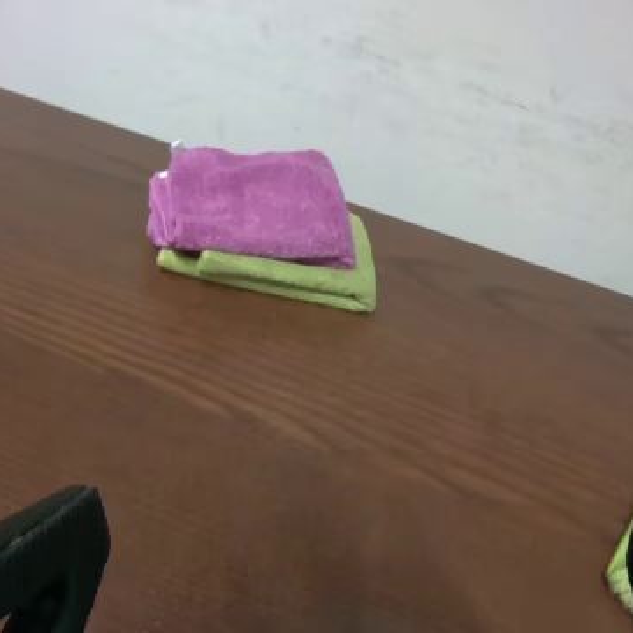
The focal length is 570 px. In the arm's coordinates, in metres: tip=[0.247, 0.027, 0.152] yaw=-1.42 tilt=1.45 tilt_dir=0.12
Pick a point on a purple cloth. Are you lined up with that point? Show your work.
Purple cloth: pixel (257, 204)
Where the gripper would land, going straight down: below the image
Error right in the image: about -0.058 m
Error up in the image: about 0.358 m
Image right, in the arm's axes = (cos(yaw), sin(yaw)) = (cos(-1.42), sin(-1.42)) = (0.150, -0.989)
Image up, in the arm's axes = (-sin(yaw), cos(yaw)) = (0.989, 0.150)
Move = error right * image right + error up * image up = -0.058 * (0.150, -0.989) + 0.358 * (0.989, 0.150) = (0.345, 0.111) m
Target = tip + move = (0.247, 0.027) + (0.345, 0.111) = (0.592, 0.138) m
Length of the move = sqrt(0.345^2 + 0.111^2) = 0.362 m
Lined up (within 0.02 m)? 0.362 >= 0.02, so no
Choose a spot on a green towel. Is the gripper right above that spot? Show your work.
Green towel: pixel (331, 287)
Where the gripper would land, going straight down: below the image
Error right in the image: about 0.011 m
Error up in the image: about 0.320 m
Image right, in the arm's axes = (cos(yaw), sin(yaw)) = (cos(-1.42), sin(-1.42)) = (0.150, -0.989)
Image up, in the arm's axes = (-sin(yaw), cos(yaw)) = (0.989, 0.150)
Move = error right * image right + error up * image up = 0.011 * (0.150, -0.989) + 0.320 * (0.989, 0.150) = (0.318, 0.037) m
Target = tip + move = (0.247, 0.027) + (0.318, 0.037) = (0.565, 0.064) m
Length of the move = sqrt(0.318^2 + 0.037^2) = 0.320 m
Lined up (within 0.02 m)? 0.320 >= 0.02, so no
